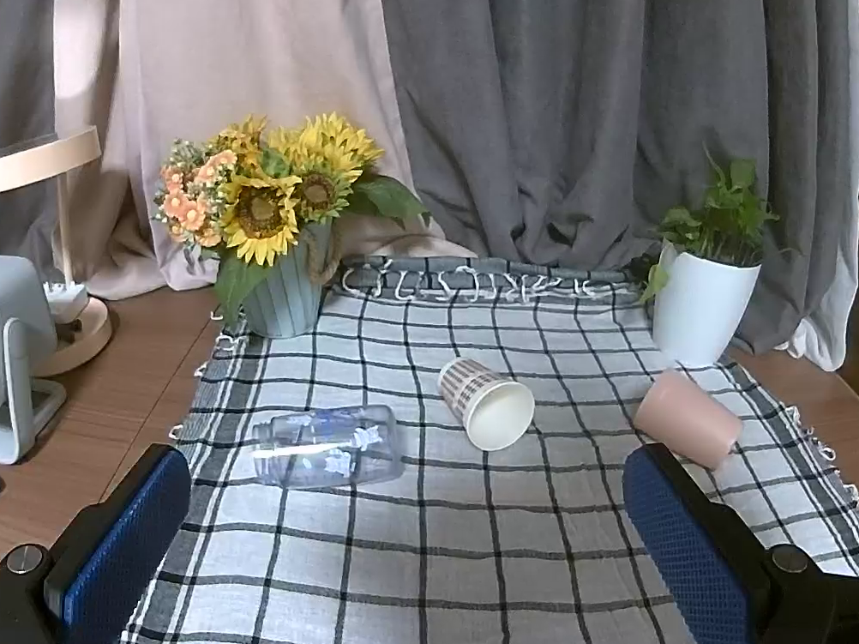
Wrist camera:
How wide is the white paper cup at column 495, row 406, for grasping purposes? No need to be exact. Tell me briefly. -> Something like 6 cm.
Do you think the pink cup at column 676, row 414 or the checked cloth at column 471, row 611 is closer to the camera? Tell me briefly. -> I'd say the checked cloth.
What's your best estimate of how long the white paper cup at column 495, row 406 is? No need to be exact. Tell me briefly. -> Estimated 10 cm.
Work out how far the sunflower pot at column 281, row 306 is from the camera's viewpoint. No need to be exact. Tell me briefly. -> The depth is 64 cm.
